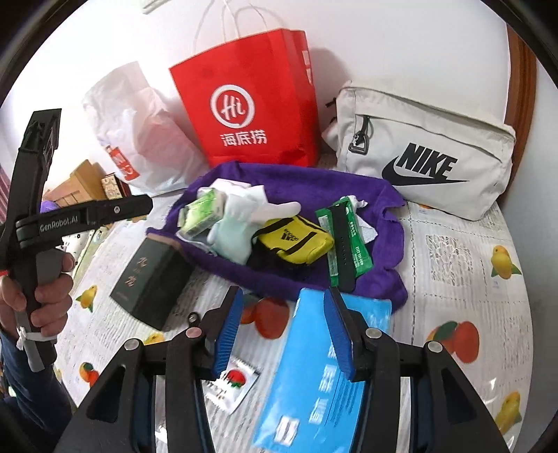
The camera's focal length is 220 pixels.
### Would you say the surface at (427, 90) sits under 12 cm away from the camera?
no

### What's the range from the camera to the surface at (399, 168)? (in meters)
0.278 m

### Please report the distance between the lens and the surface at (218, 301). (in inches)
10.5 in

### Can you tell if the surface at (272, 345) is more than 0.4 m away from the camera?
no

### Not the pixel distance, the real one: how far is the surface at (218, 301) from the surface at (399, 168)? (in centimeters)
32.3 cm

